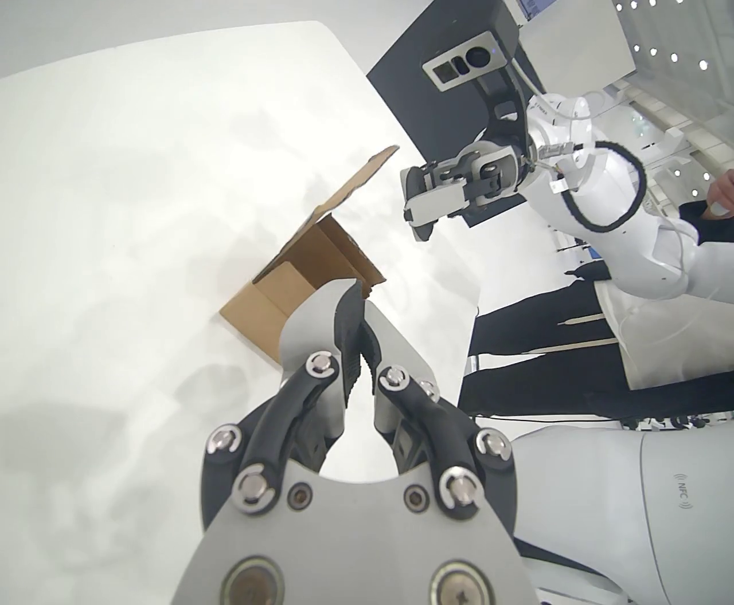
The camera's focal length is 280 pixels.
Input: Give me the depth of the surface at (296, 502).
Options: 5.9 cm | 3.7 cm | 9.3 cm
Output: 5.9 cm
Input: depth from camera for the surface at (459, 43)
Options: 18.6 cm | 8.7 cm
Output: 18.6 cm
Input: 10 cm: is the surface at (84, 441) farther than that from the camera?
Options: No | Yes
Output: Yes
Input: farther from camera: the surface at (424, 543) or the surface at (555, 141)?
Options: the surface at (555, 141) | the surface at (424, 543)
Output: the surface at (555, 141)
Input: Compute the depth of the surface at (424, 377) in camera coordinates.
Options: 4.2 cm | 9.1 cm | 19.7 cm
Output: 9.1 cm
